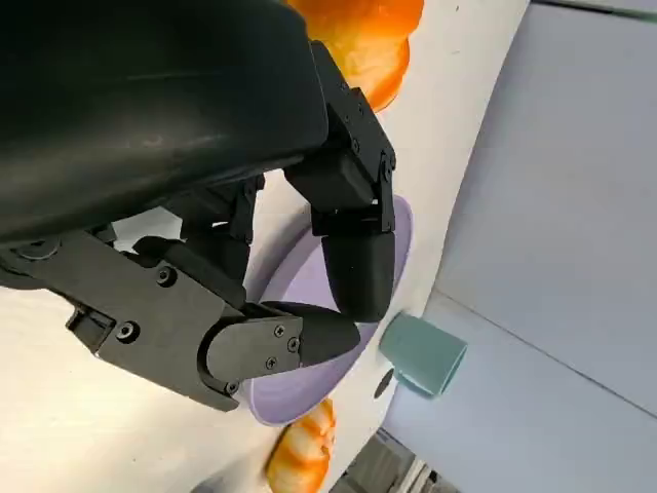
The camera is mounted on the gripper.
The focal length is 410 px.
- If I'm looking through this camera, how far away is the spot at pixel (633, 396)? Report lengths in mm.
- 481 millimetres
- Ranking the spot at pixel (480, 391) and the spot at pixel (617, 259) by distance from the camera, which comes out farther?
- the spot at pixel (480, 391)
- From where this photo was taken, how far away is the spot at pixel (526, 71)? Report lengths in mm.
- 431 millimetres
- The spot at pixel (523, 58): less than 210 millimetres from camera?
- no
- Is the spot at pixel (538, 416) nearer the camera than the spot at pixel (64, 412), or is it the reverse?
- the spot at pixel (64, 412)
